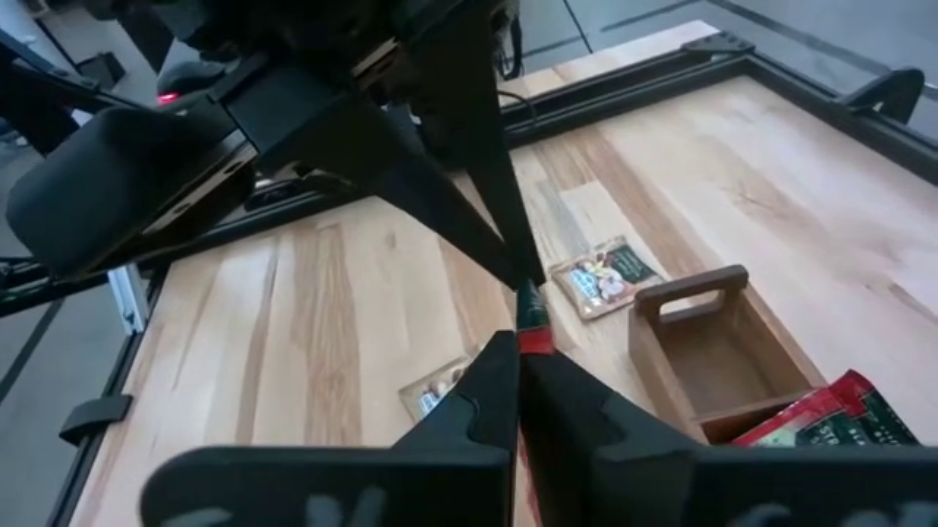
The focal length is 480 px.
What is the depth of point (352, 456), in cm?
3.6
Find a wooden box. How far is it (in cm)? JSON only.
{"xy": [724, 366], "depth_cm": 31.2}
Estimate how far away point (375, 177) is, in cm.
12.2
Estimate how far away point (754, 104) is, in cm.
51.3
